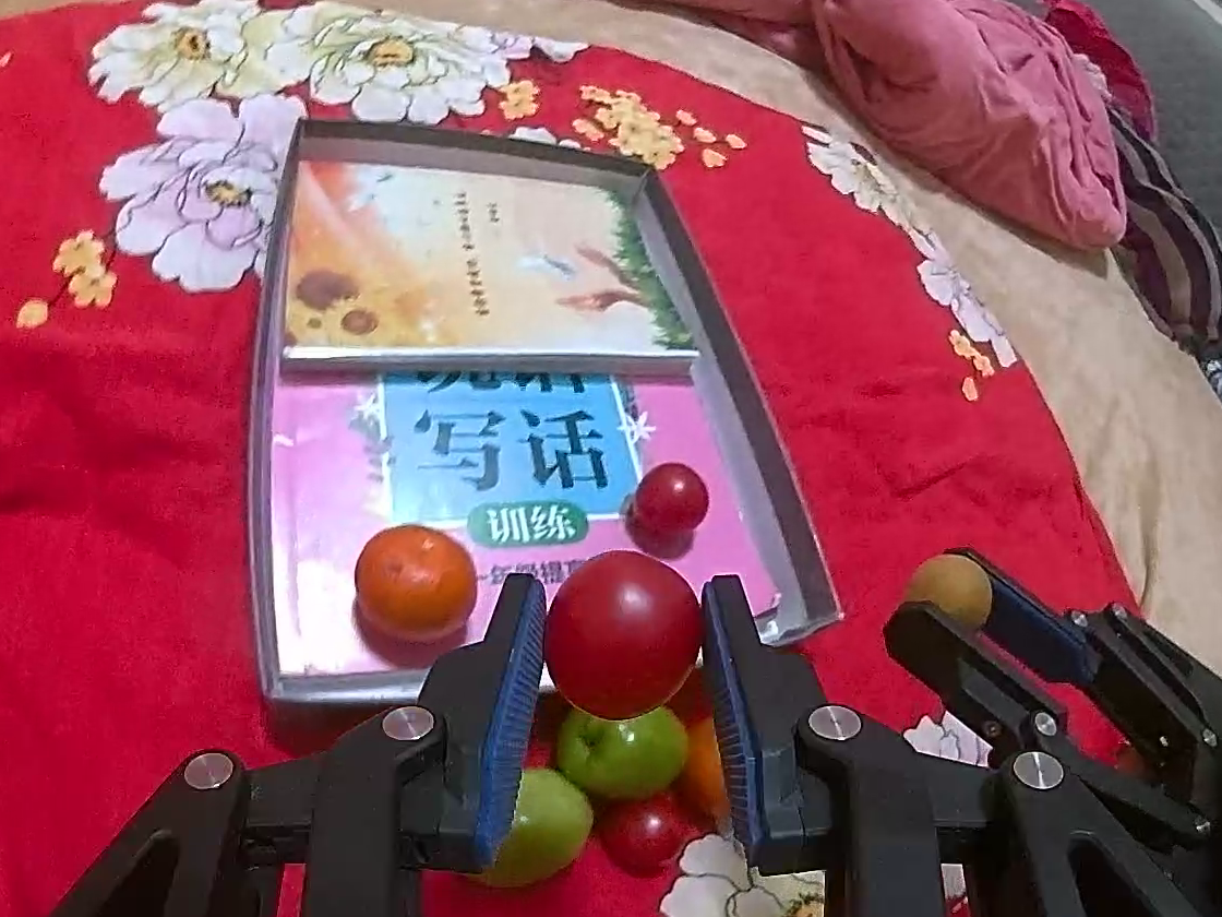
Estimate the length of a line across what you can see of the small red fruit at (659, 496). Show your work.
Real size ≈ 3.1 cm
Edges: (641, 479), (693, 530)
Size in the image = sqrt((693 - 641)^2 + (530 - 479)^2) = 73 px
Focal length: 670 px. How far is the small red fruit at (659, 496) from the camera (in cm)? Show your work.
Depth = focal length * real size / size in the image = 670 * 3.1 / 73 = 28.5 cm
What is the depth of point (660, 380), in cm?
34.6
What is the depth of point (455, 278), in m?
0.316
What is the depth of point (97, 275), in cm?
23.2
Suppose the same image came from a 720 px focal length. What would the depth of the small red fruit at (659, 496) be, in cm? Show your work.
Depth = focal length * real size / size in the image = 720 * 3.1 / 73 = 30.6 cm
